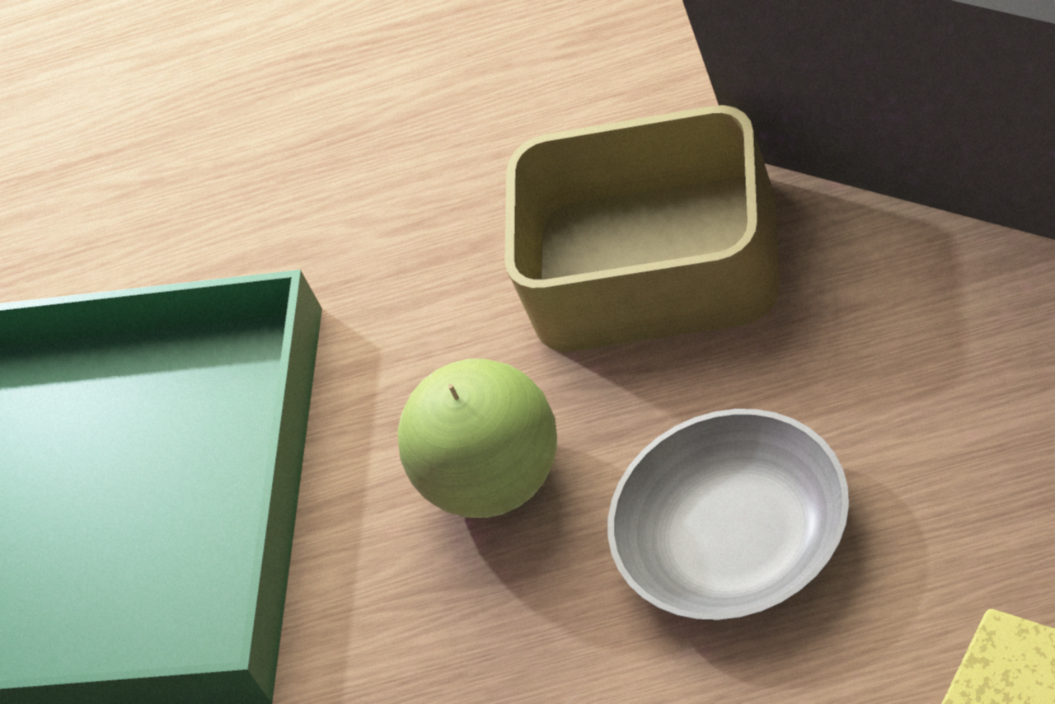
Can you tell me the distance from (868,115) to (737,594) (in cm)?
24.4

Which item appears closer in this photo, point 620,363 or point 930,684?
point 930,684

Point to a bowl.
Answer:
(728, 513)

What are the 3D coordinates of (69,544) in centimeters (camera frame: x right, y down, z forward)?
(-23.0, 9.7, 152.1)

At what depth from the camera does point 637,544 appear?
55.88 inches

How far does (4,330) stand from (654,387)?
0.358 m

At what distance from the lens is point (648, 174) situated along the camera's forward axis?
153.9cm

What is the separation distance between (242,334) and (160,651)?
0.187 m

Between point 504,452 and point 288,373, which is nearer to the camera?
point 504,452

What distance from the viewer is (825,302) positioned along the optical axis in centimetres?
148.4

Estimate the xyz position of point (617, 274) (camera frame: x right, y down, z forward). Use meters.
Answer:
(0.043, -0.038, 1.458)

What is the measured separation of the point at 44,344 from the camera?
5.255 feet

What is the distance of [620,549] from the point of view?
1.411 m

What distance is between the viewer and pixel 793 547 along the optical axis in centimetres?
140.3

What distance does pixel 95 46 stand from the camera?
5.658 ft

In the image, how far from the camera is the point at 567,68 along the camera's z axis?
1.617 meters

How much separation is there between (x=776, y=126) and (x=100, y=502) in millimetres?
389

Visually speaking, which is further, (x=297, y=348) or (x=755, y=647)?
(x=297, y=348)
